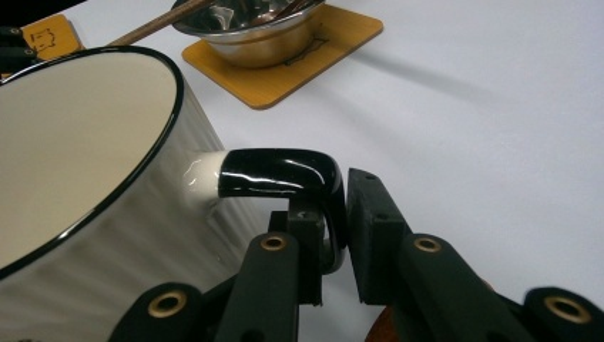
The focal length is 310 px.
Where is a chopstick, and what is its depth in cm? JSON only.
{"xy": [167, 17], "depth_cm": 22.1}
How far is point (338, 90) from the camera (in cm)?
22.3
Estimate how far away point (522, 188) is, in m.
0.15
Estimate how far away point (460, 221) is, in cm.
14.6
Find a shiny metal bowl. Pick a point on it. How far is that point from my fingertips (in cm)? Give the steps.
Where the fingertips would meet: at (326, 189), depth ≈ 11.2 cm
Shiny metal bowl: at (254, 46), depth ≈ 22.0 cm
Ahead = object depth − fingertip depth = 22.0 − 11.2 = 10.8 cm
Right of the fingertips ≈ -4.3 cm
Down from the fingertips ≈ -9.5 cm
Distance = √(ahead² + right² + down²) = √(10.8² + (-4.3)² + (-9.5)²) = 15.0 cm
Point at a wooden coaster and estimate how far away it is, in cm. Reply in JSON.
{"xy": [262, 86], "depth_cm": 23.7}
